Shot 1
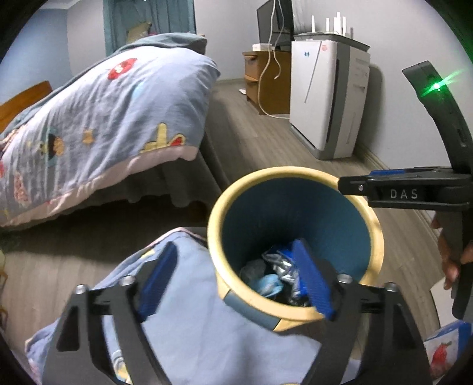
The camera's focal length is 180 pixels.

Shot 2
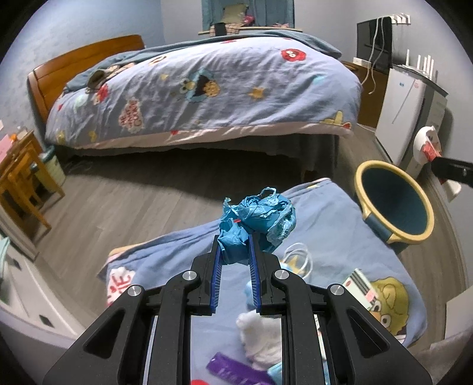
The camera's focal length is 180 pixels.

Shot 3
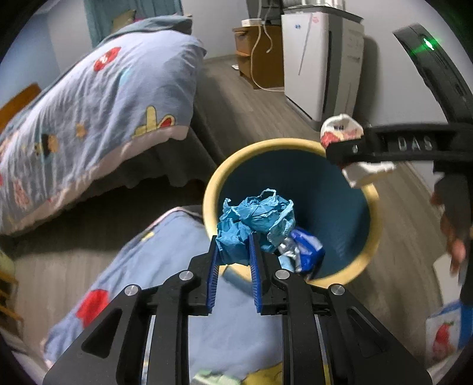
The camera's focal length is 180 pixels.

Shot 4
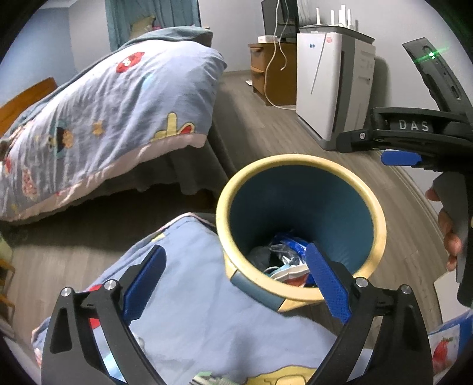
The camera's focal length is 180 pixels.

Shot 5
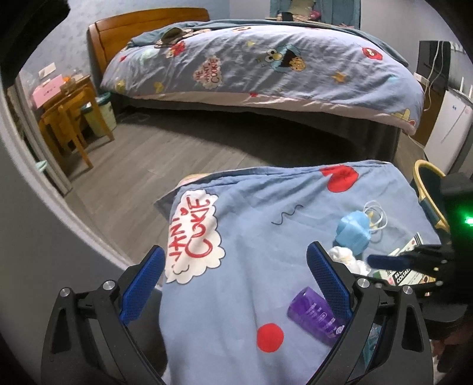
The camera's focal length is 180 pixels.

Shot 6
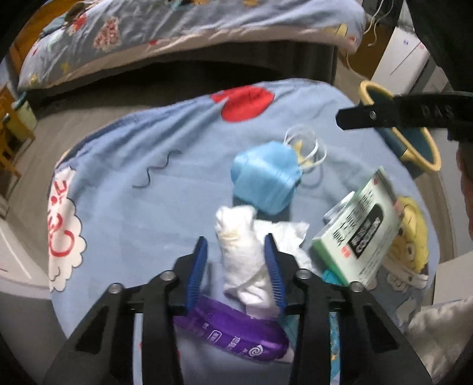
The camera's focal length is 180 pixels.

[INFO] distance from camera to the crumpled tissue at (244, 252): 4.7 inches
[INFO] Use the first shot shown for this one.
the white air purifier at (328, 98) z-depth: 23.8 inches
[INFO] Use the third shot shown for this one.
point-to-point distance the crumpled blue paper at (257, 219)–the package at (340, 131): 5.0 inches
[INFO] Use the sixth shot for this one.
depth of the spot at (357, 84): 32.9 inches
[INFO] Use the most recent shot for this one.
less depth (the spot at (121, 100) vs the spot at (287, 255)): the spot at (287, 255)
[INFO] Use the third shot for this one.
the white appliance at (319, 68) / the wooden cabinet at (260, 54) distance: 24.4 inches
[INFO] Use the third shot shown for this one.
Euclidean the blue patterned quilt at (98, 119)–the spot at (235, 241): 14.6 inches
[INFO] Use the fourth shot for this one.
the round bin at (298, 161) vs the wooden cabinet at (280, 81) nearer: the round bin
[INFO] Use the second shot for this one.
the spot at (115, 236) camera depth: 23.3 inches
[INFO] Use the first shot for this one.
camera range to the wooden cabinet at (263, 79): 42.0 inches
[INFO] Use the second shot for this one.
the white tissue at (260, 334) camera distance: 6.7 inches
